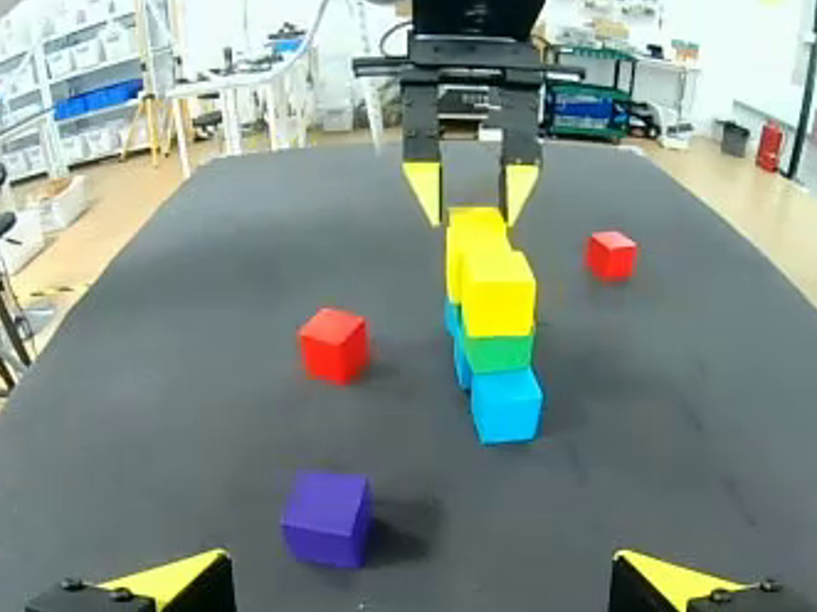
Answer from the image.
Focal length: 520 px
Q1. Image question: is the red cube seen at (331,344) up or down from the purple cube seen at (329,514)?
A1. up

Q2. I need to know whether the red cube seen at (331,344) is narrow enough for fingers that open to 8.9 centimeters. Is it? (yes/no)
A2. yes

